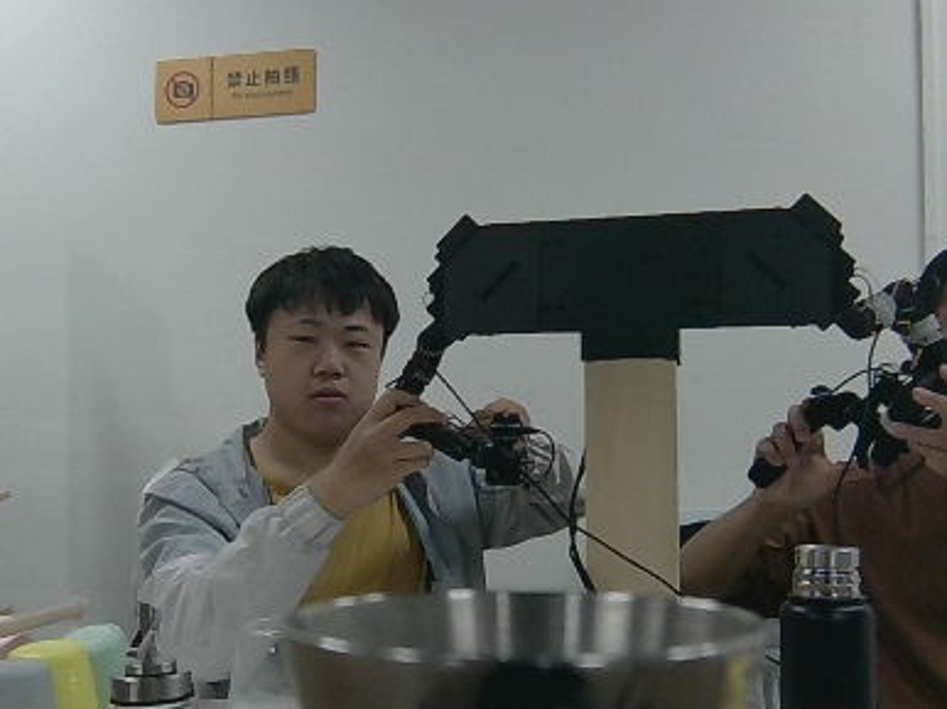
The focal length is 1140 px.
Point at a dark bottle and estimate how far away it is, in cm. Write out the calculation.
Location: (830, 626)
Opposite edges: (781, 693), (872, 693)
Size in the image = 872 - 781 = 91 px
True size ≈ 6.5 cm
Depth = focal length * true size / size in the image = 1140 * 6.5 / 91 = 81.4 cm
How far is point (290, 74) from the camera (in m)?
2.66
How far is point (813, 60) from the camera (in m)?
2.40
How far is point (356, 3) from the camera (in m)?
2.64
